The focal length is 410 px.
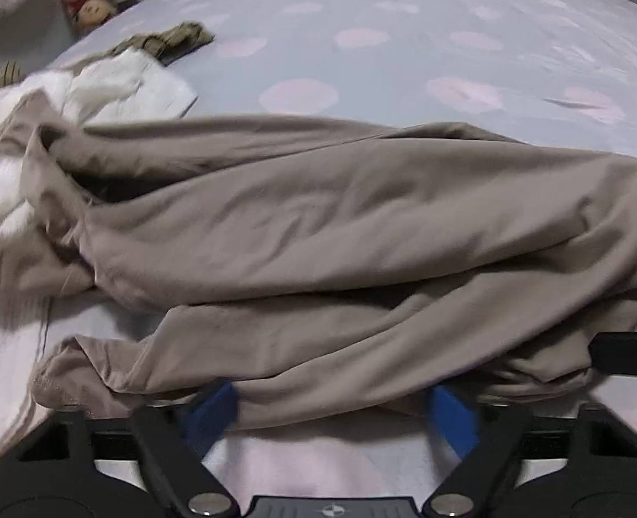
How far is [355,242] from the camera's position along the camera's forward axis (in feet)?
0.525

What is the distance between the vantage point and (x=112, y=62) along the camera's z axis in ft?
1.259

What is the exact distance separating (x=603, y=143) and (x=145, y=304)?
14.22 inches

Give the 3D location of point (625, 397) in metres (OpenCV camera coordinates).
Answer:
(0.141, 0.062, 0.143)

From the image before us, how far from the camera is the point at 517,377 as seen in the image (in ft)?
0.440

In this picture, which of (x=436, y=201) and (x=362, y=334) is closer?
(x=362, y=334)

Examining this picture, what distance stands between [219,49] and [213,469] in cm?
48.8

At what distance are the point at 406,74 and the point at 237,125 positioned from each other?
21.4cm

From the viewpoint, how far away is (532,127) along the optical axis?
0.982ft

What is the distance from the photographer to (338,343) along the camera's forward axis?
0.492 ft

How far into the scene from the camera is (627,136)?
0.292 m

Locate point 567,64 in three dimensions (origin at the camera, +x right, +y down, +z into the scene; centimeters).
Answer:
(30.6, -24.9, 40.4)

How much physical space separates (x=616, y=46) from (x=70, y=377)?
79.8 cm

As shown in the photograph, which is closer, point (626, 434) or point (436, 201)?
point (626, 434)

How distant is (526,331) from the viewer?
0.132 meters

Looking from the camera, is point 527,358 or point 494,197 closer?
point 527,358

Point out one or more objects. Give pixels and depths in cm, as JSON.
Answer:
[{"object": "rumpled taupe garment", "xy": [330, 237], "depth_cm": 16.7}]

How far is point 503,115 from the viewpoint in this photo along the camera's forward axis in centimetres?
31.3
